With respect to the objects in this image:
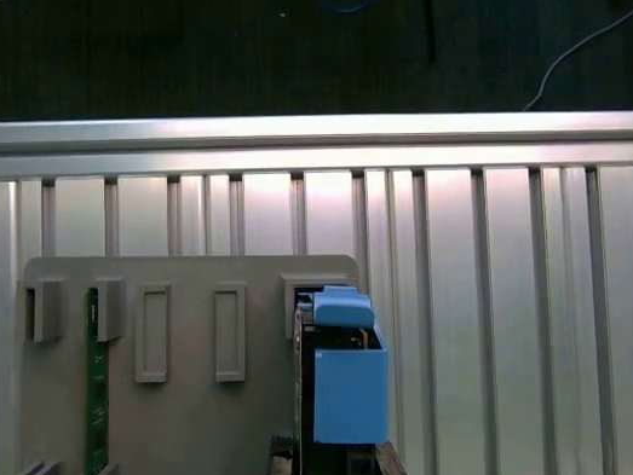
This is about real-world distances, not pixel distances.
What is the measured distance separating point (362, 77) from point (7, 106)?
840 mm

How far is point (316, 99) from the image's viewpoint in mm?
1157

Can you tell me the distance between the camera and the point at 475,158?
0.320m

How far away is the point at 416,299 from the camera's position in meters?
0.312

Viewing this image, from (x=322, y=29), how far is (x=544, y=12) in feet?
1.849

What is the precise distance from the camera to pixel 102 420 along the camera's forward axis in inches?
10.77

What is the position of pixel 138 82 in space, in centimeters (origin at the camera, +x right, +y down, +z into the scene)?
(-42.1, -36.6, 112.9)

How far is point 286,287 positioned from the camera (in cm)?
28.4

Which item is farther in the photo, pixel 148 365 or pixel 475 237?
pixel 475 237

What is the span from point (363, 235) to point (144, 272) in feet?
0.458

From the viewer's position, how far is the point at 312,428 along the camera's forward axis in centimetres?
12.8

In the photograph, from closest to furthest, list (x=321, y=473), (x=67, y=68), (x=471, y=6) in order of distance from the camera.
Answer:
(x=321, y=473)
(x=67, y=68)
(x=471, y=6)

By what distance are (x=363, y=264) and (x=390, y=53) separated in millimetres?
999

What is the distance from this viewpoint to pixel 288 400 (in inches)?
11.41

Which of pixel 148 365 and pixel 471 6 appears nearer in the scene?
pixel 148 365

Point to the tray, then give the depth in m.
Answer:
(188, 444), 0.284 m

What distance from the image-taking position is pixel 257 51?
1.157 meters

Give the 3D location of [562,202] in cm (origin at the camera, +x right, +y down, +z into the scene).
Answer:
(16.5, -2.3, 32.6)
